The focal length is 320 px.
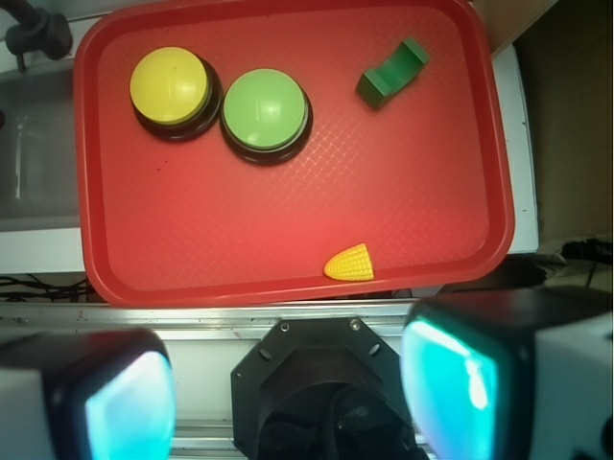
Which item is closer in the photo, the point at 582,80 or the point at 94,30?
the point at 582,80

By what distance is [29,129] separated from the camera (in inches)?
12.08

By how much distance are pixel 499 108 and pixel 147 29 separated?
364 mm

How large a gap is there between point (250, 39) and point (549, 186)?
33.6cm

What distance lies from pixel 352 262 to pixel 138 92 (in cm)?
24.5

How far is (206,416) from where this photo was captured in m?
0.294

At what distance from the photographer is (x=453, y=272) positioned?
291 millimetres

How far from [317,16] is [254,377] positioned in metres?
0.350

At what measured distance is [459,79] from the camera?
0.310 metres

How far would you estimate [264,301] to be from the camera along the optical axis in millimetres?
293

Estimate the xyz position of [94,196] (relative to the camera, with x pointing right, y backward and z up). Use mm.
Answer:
(-190, -297, 36)

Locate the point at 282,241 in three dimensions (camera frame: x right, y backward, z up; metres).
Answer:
(-0.009, -0.304, -0.006)

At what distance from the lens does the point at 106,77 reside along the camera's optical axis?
0.309m

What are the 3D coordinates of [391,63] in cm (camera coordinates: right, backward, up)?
(9.7, -29.7, 16.5)

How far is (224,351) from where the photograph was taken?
0.973 ft

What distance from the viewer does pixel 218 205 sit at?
11.99 inches

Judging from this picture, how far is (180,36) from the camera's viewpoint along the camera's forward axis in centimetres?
31.1

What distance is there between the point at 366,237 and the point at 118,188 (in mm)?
247

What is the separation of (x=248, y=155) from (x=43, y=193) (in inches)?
8.42

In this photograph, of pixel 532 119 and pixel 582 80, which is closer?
pixel 582 80

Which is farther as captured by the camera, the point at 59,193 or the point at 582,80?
the point at 59,193
